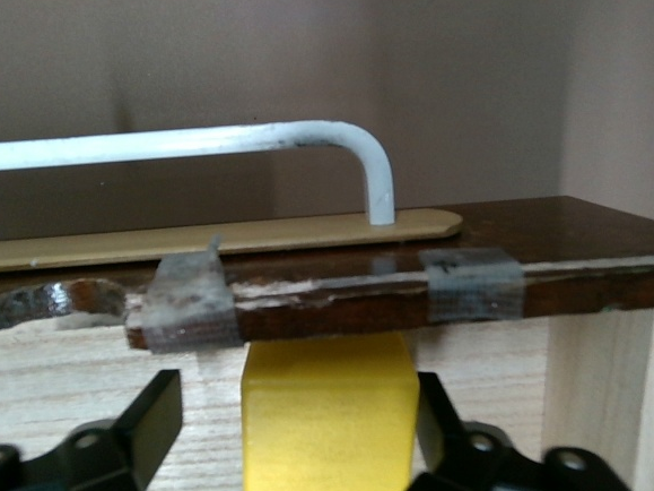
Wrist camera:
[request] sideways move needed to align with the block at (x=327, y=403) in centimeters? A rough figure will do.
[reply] 1 cm right, more or less.
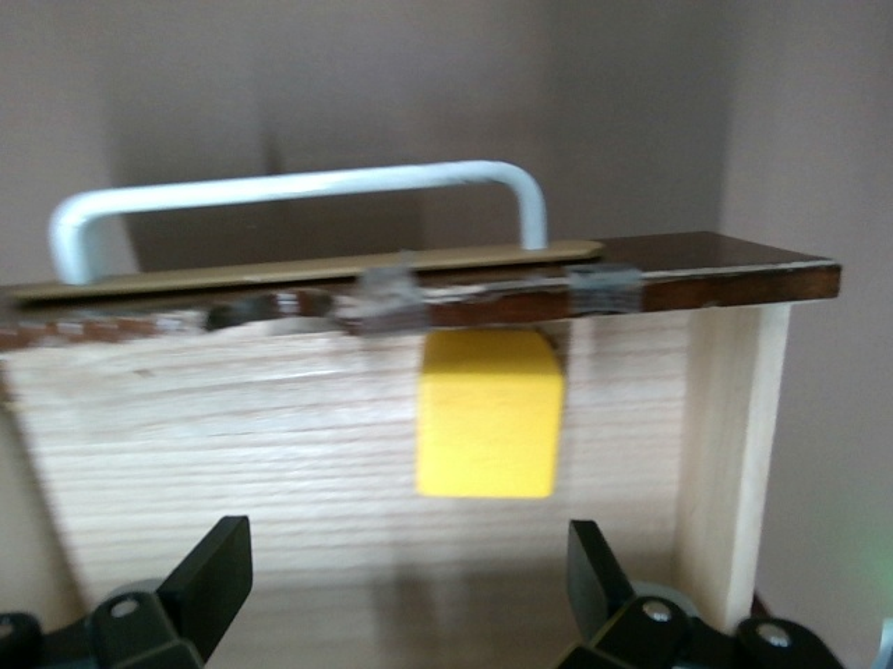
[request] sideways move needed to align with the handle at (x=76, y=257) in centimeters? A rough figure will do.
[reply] 12 cm left, more or less.
